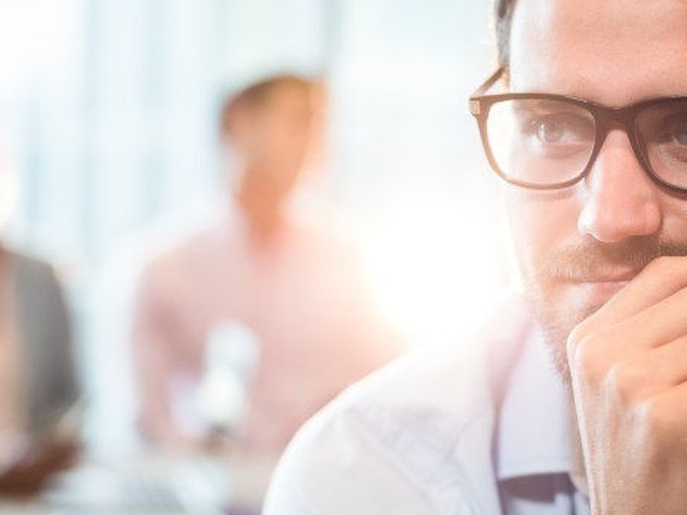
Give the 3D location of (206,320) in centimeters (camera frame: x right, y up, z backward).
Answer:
(-27, -13, -227)

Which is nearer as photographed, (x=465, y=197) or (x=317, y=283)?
(x=317, y=283)

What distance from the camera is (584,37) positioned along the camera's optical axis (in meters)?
0.59

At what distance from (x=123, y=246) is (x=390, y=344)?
1.40 meters

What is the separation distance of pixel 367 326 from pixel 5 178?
87 cm

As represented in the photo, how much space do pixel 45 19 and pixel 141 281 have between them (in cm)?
136

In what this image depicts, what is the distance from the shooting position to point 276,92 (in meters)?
2.24

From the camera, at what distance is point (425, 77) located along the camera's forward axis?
12.1 ft

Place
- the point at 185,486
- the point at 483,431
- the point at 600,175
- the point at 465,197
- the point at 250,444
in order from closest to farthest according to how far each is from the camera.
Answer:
the point at 600,175 → the point at 483,431 → the point at 185,486 → the point at 250,444 → the point at 465,197

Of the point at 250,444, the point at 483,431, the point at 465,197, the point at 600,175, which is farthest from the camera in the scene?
the point at 465,197

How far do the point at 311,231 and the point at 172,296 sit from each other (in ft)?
1.03

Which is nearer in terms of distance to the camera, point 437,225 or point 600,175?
point 600,175

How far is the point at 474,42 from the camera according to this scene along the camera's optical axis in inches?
132

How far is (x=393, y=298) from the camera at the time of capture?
2.36 meters

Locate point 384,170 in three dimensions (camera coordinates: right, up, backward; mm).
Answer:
(132, 281, -3627)

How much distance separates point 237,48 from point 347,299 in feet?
4.74

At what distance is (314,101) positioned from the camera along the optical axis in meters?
2.29

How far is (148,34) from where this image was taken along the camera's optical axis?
3426mm

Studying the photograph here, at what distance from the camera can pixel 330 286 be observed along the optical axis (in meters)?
2.31

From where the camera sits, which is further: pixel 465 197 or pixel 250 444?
pixel 465 197

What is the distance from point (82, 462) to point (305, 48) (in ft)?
6.29

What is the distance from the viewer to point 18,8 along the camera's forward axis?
10.7ft

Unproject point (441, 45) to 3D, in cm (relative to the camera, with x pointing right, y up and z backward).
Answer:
(31, 68, -355)
